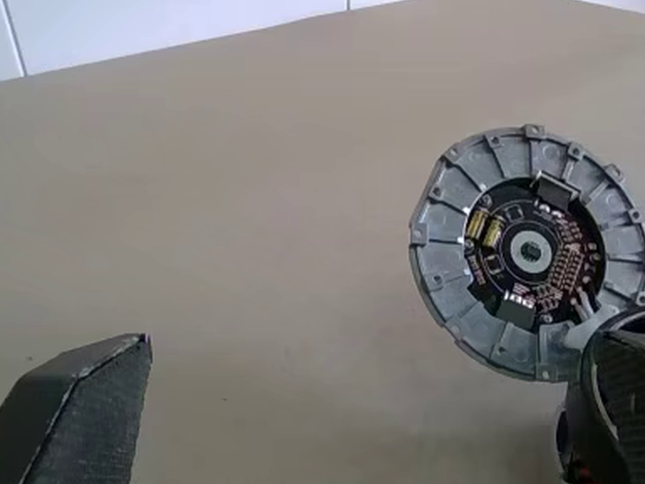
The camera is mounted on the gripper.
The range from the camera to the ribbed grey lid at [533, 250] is 21.5 centimeters.
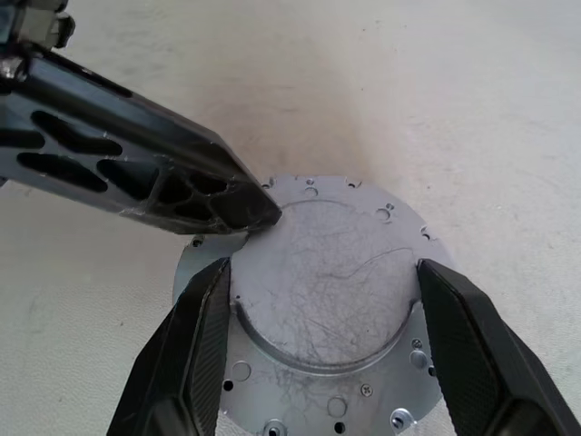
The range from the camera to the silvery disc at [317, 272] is 10.0 centimeters.
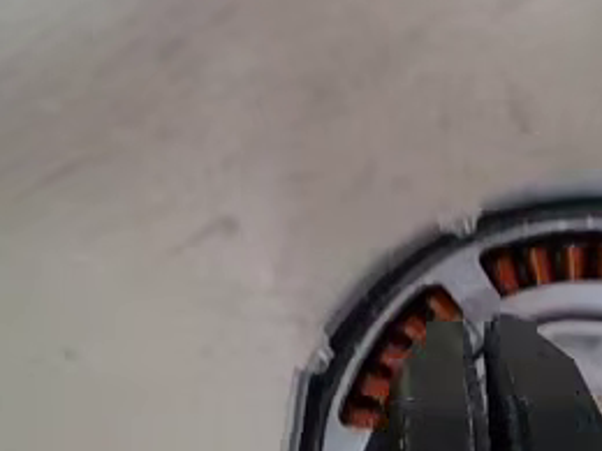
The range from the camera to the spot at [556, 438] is 7.5 centimeters.
